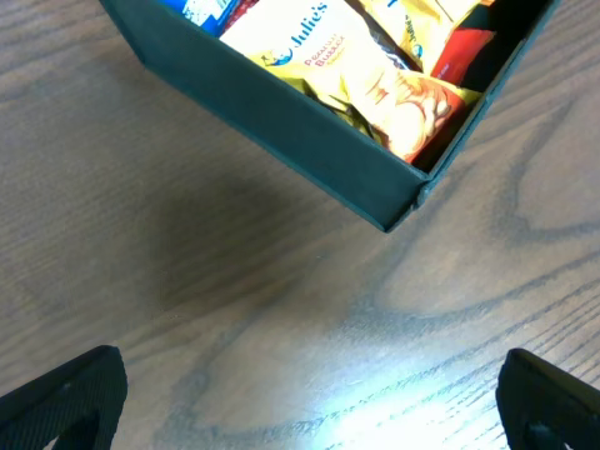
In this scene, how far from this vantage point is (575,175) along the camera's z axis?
0.230 metres

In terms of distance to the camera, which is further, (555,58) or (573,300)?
(555,58)

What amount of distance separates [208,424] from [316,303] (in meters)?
0.082

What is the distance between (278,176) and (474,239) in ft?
0.378

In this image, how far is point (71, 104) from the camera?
0.805 ft

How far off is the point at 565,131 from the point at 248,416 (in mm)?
241

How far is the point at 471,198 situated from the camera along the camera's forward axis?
22.8cm

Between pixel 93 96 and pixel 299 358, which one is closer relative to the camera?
pixel 299 358

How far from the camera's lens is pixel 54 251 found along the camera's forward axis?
0.742ft

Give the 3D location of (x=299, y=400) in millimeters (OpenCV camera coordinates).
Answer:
(0, 90, 207)

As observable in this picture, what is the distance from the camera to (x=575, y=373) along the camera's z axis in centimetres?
20.7

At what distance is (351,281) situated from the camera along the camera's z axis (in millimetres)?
219

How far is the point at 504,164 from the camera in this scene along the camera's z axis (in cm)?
23.2

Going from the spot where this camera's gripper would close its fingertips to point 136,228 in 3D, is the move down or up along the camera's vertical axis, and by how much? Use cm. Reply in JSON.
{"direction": "up", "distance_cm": 3.2}

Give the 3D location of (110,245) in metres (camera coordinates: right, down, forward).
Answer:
(-0.105, 0.011, 0.226)

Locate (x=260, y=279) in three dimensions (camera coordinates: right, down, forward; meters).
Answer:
(-0.021, 0.029, 0.221)

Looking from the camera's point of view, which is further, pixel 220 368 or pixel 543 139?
pixel 543 139

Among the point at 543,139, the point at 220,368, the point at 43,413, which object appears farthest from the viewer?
the point at 543,139

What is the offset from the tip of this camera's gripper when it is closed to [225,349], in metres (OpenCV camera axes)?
(-0.040, 0.031, 0.118)

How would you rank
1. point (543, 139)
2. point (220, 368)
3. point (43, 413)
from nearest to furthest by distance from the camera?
point (43, 413)
point (220, 368)
point (543, 139)

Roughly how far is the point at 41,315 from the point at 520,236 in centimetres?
26.5

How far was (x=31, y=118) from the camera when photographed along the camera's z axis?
0.801 feet

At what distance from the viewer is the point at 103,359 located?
8.8 centimetres

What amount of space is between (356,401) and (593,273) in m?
0.147

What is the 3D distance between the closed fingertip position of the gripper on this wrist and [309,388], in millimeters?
124

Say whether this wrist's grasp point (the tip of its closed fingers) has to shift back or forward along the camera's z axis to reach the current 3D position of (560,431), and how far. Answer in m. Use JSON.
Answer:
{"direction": "back", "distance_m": 0.023}
